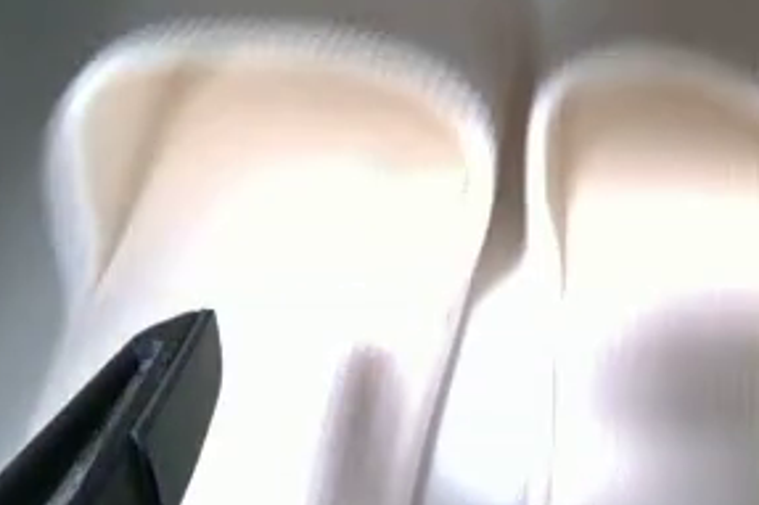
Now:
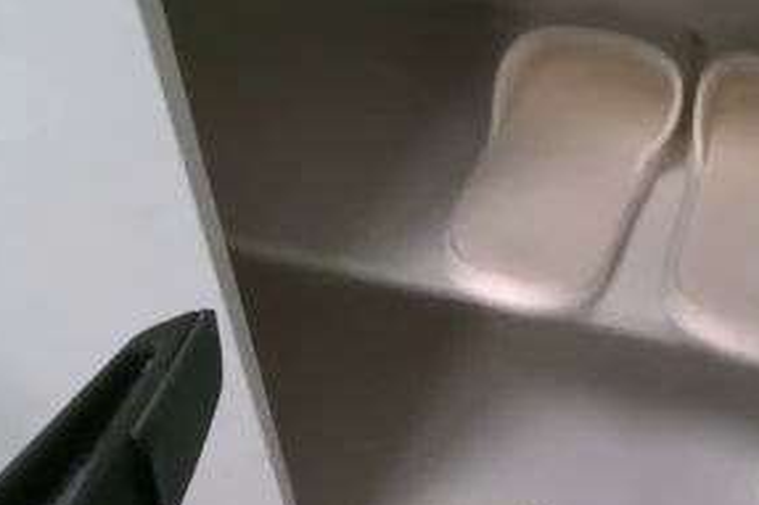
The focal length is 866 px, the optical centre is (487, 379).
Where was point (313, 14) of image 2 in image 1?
out of view
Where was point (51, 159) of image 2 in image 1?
out of view
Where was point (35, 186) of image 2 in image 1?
out of view
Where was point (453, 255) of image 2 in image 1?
out of view
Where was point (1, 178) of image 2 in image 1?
out of view
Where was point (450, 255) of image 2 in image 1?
out of view
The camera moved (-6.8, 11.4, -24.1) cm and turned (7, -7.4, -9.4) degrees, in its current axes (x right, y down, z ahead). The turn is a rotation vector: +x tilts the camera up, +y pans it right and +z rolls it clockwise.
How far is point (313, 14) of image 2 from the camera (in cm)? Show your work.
In image 1: out of view, so can't triangulate
Estimated depth ≈ 52.6 cm
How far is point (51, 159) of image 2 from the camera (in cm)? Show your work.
In image 1: out of view, so can't triangulate
Estimated depth ≈ 26.2 cm
